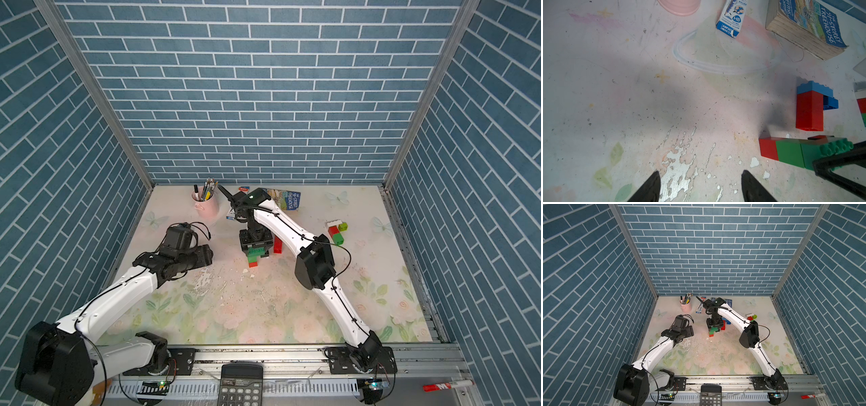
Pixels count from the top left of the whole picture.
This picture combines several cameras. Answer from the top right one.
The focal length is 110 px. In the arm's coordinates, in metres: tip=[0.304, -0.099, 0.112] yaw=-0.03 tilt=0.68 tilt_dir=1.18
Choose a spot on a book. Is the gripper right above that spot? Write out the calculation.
Book: at (805, 22)
Where the gripper would land: (684, 149)
Error right in the image ≈ 0.270 m
Error up in the image ≈ 0.258 m
Image right, in the arm's axes = (cos(yaw), sin(yaw)) = (cos(-0.03), sin(-0.03)) = (1.000, -0.030)
Image up, in the arm's axes = (-sin(yaw), cos(yaw)) = (0.030, 1.000)
Move = error right * image right + error up * image up = 0.270 * (1.000, -0.030) + 0.258 * (0.030, 1.000) = (0.278, 0.250) m
Goal = tip + move = (0.304, -0.099) + (0.278, 0.250) = (0.582, 0.151) m
Distance to move = sqrt(0.278^2 + 0.250^2) = 0.374 m
Lined up (within 0.02 m)? 0.374 >= 0.02, so no
